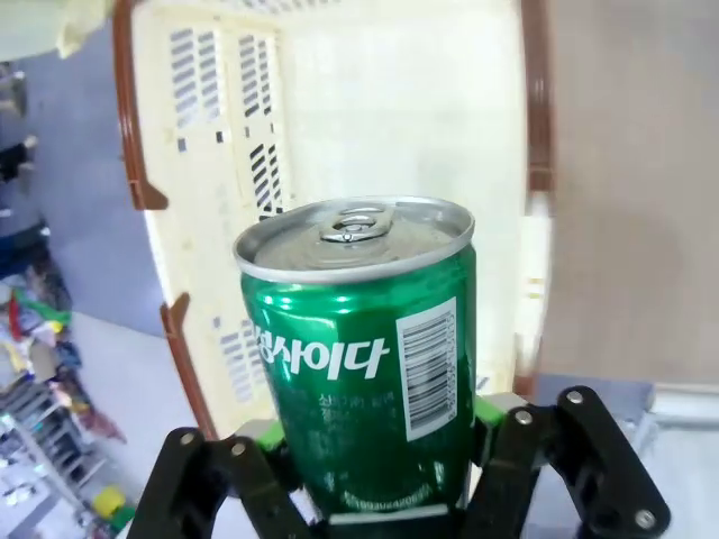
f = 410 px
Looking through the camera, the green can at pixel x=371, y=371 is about 87 millimetres away.
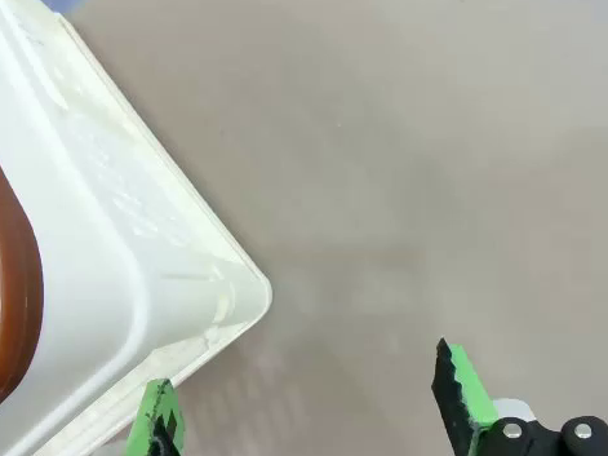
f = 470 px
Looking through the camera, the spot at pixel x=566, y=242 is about 235 millimetres away.
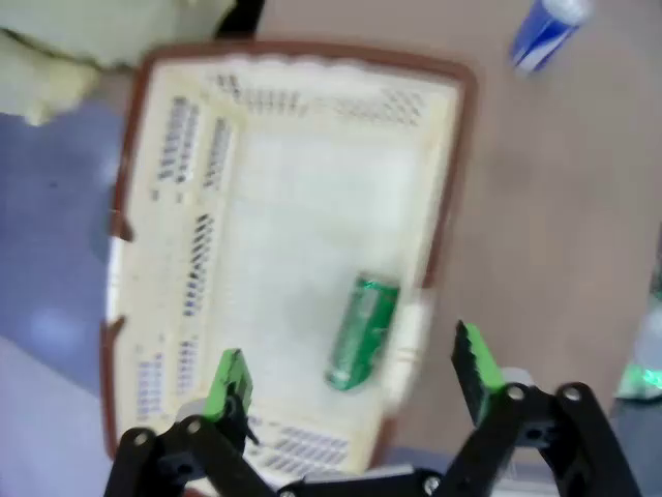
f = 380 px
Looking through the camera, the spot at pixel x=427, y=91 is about 233 millimetres away.
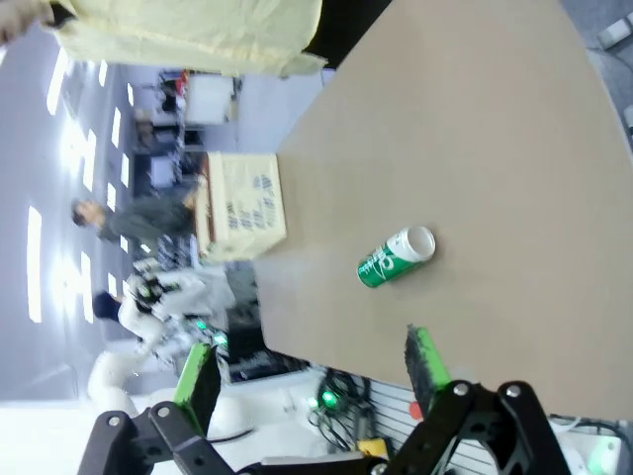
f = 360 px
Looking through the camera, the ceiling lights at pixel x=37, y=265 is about 2774 millimetres away.
